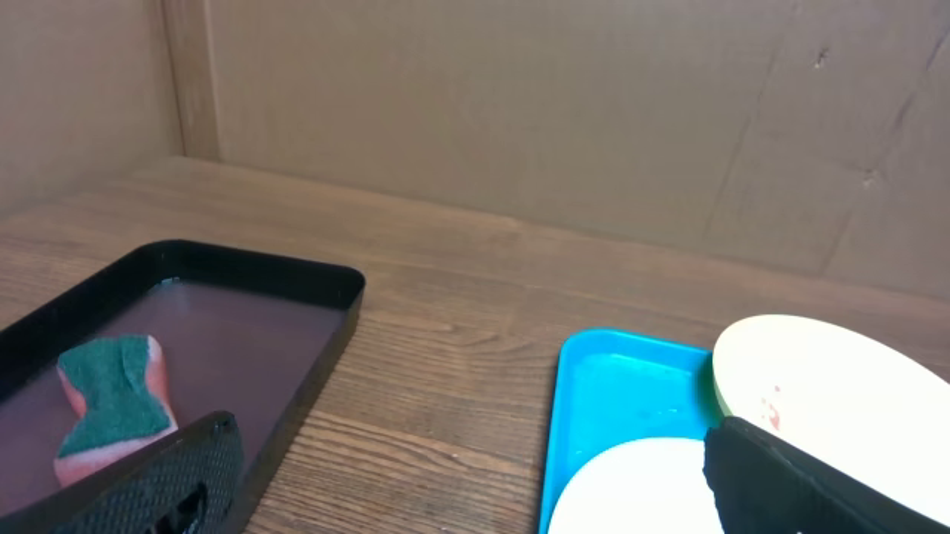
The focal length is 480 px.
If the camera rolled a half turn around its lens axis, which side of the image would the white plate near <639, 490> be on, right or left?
Left
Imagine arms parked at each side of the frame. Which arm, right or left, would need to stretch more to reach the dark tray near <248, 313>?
Right
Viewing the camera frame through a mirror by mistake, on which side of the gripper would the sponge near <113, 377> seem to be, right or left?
Right
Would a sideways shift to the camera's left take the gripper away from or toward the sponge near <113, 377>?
Toward
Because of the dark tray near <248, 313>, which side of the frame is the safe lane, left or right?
Right
